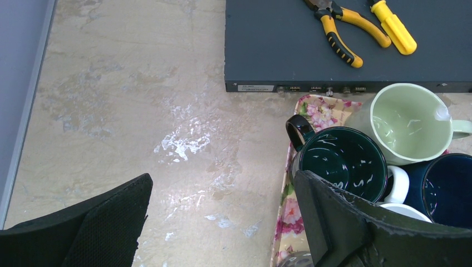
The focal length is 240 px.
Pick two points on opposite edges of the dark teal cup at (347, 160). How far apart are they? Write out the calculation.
Actual size: about 11.0 cm
Edges: (292, 143), (387, 173)
Apparent size = sqrt((387 - 292)^2 + (173 - 143)^2) = 100 px
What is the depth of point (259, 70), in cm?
31.4
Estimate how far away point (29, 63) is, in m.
0.375
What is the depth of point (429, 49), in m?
0.320
